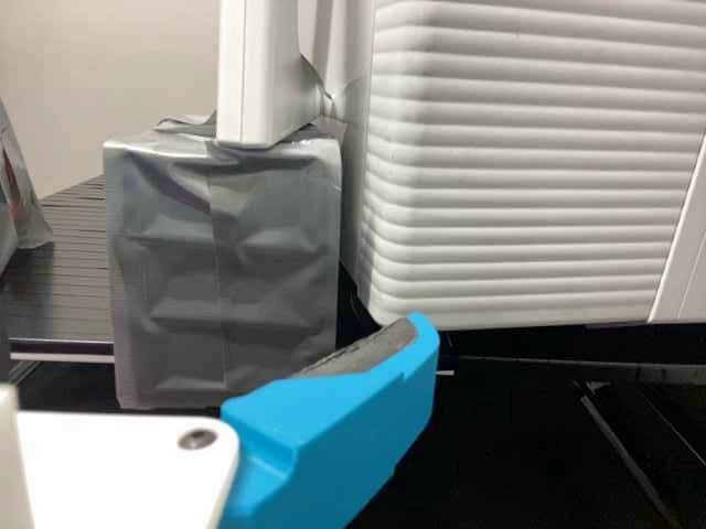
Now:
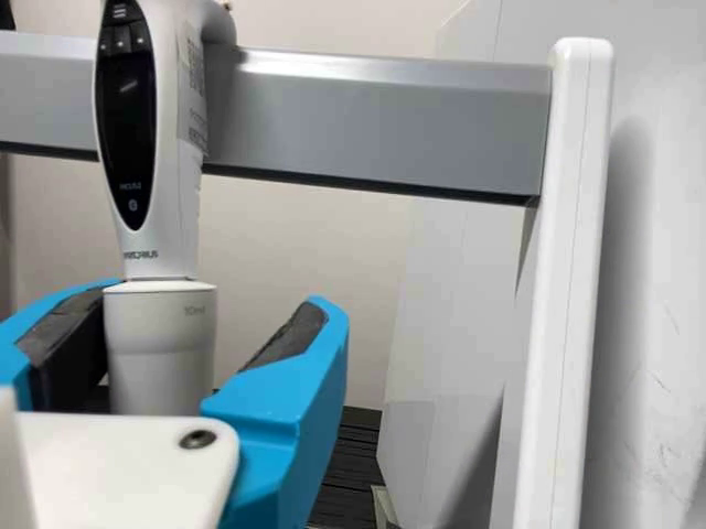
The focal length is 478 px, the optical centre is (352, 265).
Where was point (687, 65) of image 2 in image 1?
out of view
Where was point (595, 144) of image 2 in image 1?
out of view
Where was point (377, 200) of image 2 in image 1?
out of view
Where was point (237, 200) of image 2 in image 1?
out of view
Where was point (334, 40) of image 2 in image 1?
out of view
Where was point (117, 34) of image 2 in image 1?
out of view
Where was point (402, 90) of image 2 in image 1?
out of view
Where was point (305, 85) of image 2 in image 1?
out of view
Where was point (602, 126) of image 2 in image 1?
out of view
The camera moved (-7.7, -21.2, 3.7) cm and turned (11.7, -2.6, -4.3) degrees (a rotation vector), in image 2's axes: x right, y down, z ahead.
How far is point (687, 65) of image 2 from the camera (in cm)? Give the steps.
Match in image 1: out of view, so can't triangulate
Depth ≈ 16.7 cm
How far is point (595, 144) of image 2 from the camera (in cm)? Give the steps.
Match in image 1: out of view, so can't triangulate
Depth ≈ 16.5 cm
